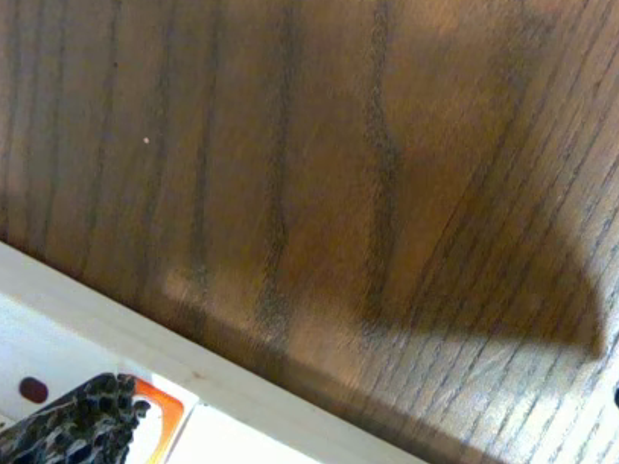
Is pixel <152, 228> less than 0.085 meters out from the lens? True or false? False
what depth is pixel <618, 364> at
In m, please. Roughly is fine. 0.10 meters
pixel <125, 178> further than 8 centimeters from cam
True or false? True
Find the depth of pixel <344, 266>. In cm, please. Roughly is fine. 11 centimeters
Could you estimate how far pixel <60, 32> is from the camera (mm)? 122 millimeters
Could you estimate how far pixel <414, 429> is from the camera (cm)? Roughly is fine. 12 centimeters
